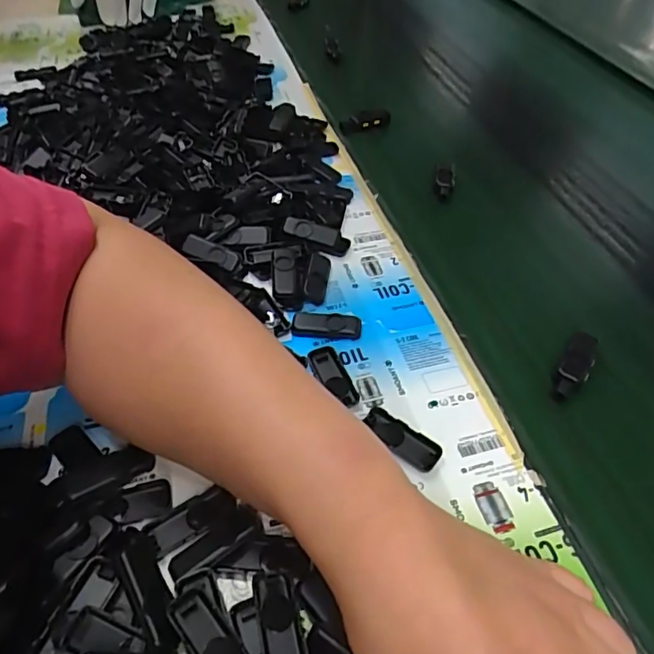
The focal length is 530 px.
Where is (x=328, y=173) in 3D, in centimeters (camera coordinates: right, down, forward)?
(0.1, -13.7, 47.4)

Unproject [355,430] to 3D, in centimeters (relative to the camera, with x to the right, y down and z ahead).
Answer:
(1.2, 4.4, 22.5)

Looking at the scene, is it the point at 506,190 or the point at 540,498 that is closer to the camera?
the point at 540,498

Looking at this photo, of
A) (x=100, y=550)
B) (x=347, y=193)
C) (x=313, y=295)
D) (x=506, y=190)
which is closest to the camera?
(x=100, y=550)

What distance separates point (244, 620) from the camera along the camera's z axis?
23.5 cm

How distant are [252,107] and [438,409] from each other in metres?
0.379

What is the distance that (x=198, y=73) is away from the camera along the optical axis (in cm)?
57.1

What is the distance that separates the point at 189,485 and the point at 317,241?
0.200m

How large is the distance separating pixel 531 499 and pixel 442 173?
0.311m

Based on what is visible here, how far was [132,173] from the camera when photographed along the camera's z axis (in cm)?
43.3

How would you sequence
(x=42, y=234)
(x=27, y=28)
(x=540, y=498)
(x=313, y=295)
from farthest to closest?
(x=27, y=28) → (x=313, y=295) → (x=540, y=498) → (x=42, y=234)

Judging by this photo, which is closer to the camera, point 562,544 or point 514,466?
point 562,544

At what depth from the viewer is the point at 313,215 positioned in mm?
419

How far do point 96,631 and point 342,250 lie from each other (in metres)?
0.282

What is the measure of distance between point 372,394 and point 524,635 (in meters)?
0.163

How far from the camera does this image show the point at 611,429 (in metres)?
0.309

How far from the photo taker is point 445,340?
13.73 inches

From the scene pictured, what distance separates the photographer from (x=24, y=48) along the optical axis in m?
0.651

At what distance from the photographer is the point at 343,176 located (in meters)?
0.476

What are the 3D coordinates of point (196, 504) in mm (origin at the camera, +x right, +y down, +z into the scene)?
(-66, 90, 270)

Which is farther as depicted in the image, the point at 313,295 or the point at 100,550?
the point at 313,295

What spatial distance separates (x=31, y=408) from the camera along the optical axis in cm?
31.0

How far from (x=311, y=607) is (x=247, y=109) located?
451 millimetres
